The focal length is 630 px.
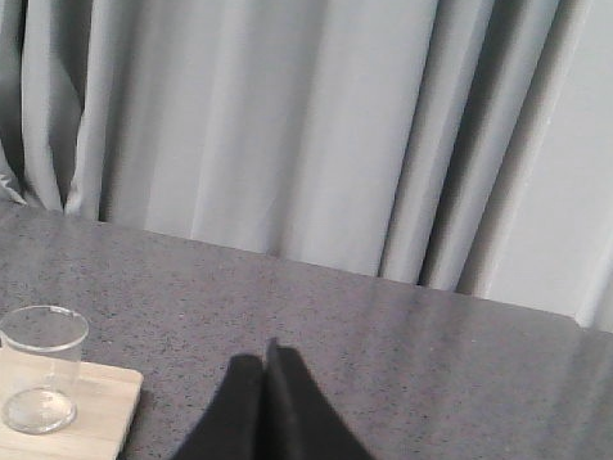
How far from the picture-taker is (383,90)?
2.316ft

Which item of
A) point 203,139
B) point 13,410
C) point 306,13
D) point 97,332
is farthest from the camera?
point 203,139

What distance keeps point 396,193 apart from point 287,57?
0.675 ft

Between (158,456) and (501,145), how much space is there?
1.727ft

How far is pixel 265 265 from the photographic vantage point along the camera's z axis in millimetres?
735

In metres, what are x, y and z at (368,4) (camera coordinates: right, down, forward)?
(0.066, -0.242, 0.681)

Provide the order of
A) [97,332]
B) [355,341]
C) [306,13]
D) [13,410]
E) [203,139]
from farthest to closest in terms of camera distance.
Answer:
[203,139], [306,13], [355,341], [97,332], [13,410]

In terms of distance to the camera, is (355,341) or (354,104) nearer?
(355,341)

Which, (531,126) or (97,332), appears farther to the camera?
(531,126)

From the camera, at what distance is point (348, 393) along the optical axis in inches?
20.57

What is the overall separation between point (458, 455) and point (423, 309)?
0.255m

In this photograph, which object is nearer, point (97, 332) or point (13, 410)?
point (13, 410)

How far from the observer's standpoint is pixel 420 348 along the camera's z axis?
0.629m

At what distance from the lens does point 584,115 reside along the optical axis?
71.6 centimetres

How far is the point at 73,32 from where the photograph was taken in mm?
688

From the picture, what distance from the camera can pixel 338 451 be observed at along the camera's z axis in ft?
0.262

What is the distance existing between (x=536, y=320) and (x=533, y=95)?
0.261 metres

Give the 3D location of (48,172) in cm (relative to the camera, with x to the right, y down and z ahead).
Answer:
(-30.2, -6.7, 72.2)

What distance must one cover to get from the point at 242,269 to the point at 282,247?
8.7 cm

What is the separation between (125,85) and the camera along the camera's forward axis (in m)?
0.717

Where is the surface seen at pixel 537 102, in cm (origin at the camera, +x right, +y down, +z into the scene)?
(26.1, -14.5, 73.3)

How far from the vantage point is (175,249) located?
2.363ft

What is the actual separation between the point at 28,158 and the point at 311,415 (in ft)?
2.352
